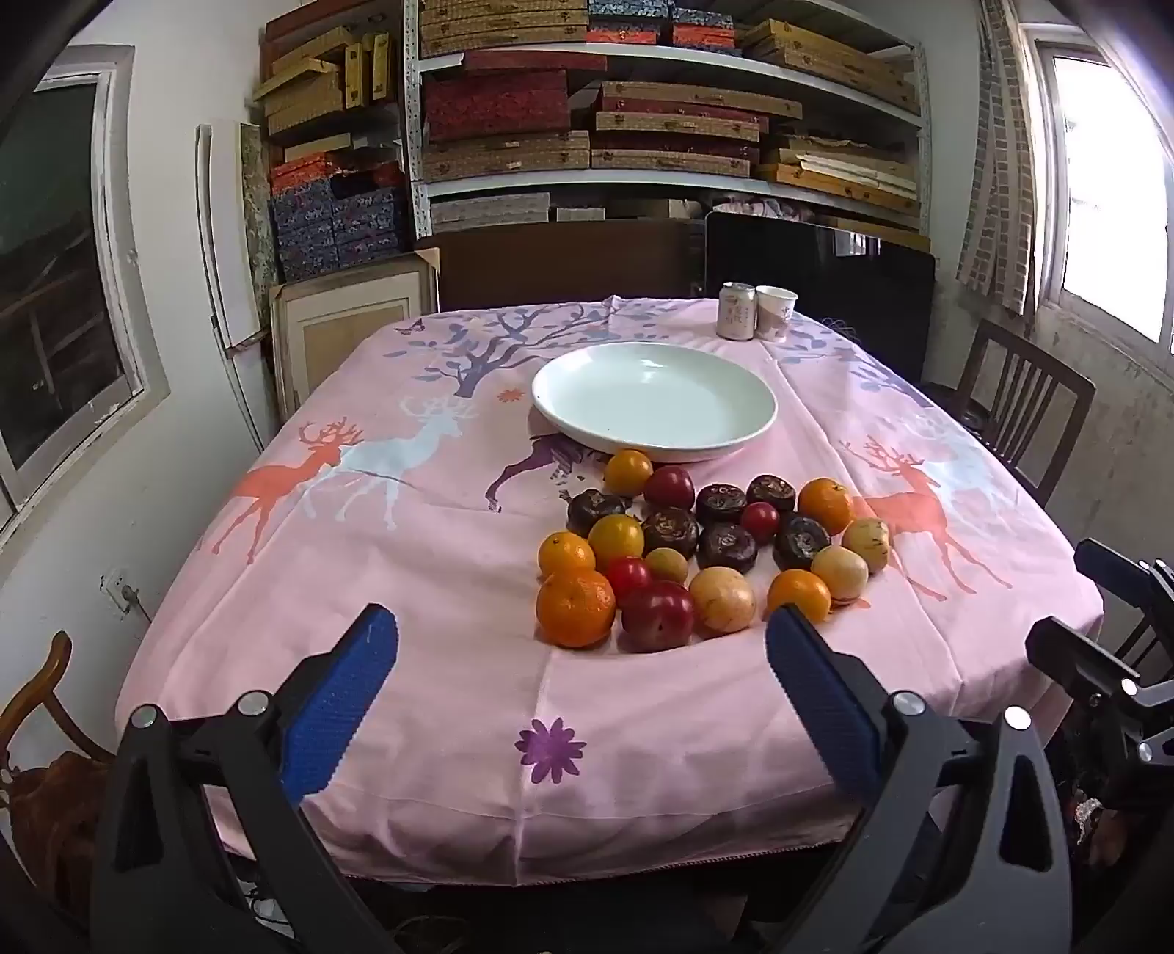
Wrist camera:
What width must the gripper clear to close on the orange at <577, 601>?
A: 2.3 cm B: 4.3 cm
B
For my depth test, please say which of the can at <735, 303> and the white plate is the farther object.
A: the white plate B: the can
B
